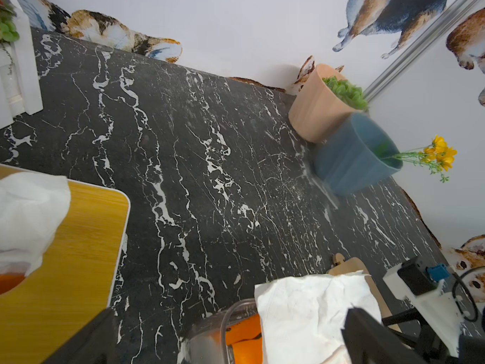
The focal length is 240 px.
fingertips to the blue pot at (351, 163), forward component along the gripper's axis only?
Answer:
Roughly 35.1 centimetres
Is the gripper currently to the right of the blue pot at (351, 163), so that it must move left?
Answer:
Nope
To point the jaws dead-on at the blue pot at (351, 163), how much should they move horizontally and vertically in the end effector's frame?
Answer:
Right: 21.8 centimetres / down: 7.4 centimetres
